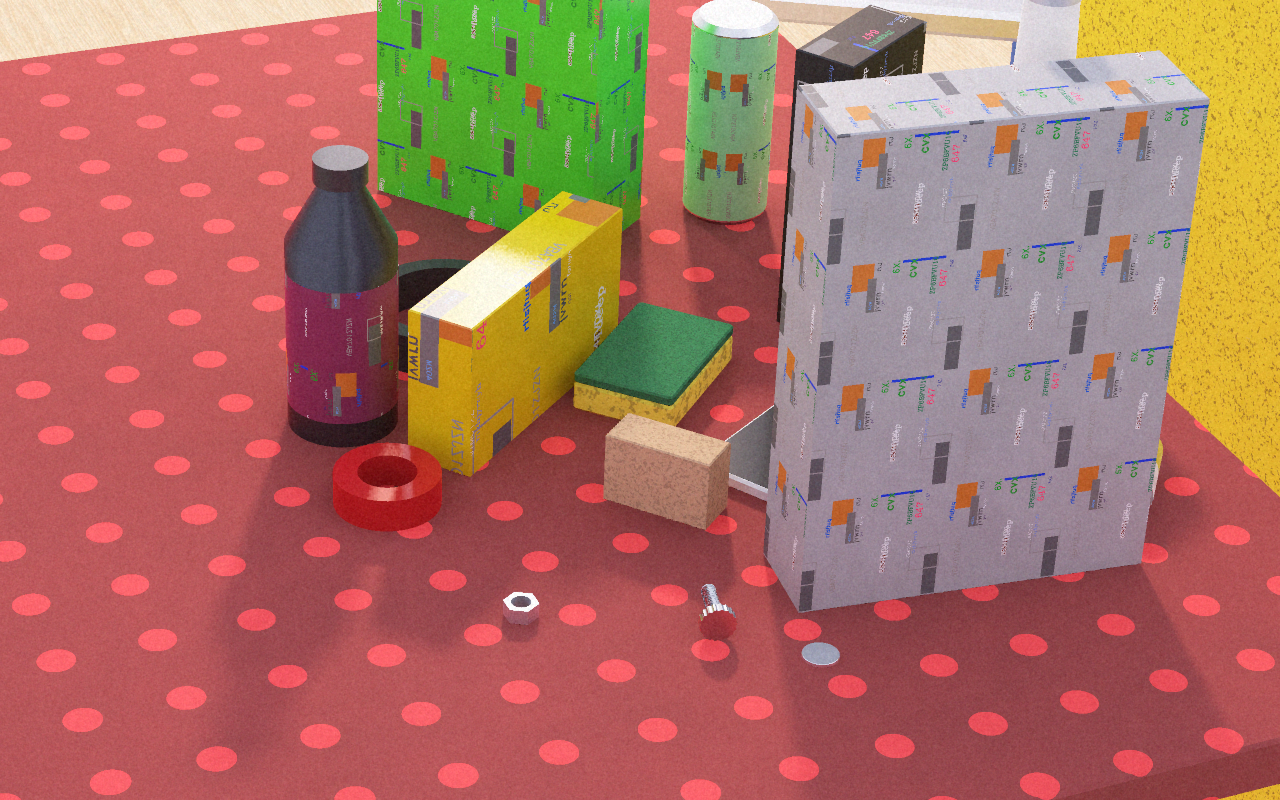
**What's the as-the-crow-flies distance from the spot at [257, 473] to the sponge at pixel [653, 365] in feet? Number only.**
0.8

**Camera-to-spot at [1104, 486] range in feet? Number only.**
5.3

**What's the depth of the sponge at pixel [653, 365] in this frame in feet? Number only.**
5.8

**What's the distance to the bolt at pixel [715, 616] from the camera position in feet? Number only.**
5.1

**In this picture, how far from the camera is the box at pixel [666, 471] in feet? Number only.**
5.4

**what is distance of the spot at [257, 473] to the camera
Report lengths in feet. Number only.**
5.5

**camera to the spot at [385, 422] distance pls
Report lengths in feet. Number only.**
5.6

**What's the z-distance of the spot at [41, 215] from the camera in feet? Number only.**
6.3

